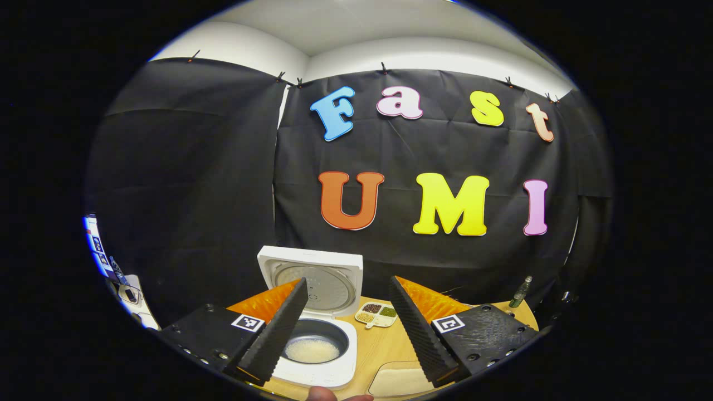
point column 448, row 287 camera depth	25.3 in
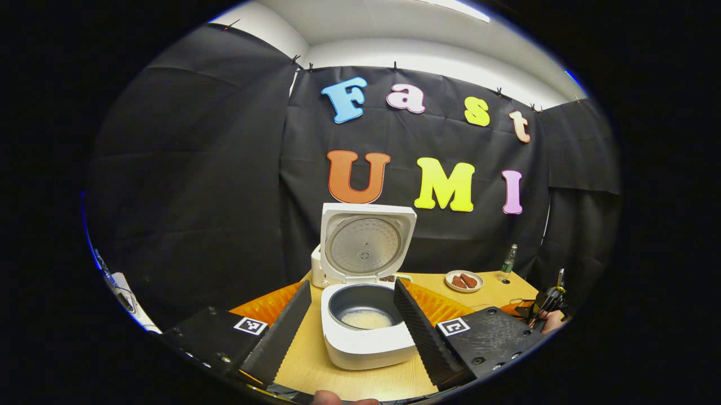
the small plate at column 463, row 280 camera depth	25.1 in
